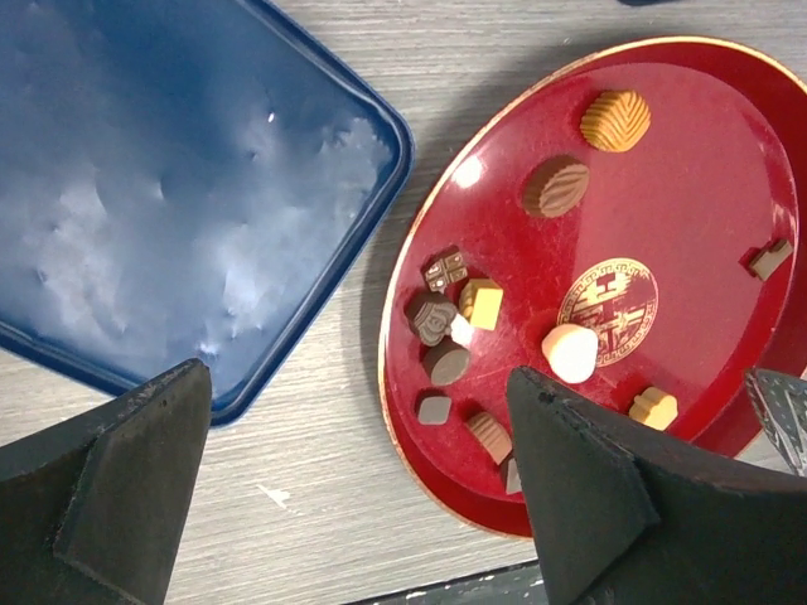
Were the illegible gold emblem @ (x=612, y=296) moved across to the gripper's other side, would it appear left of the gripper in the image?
yes
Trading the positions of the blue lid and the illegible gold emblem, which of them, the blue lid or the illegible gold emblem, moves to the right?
the blue lid
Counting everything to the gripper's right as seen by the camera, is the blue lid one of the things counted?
no
